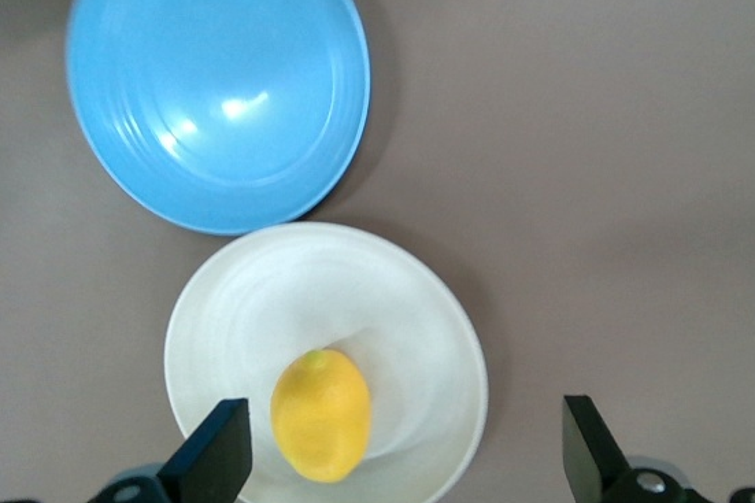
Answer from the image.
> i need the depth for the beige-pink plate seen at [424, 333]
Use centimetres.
36.1 cm.
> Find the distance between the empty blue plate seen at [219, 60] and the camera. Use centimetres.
34.7 cm.
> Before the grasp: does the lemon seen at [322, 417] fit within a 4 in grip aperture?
Yes.
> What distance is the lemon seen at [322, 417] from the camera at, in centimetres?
32.8 cm.
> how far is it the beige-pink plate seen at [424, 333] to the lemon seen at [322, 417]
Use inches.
3.3 in.
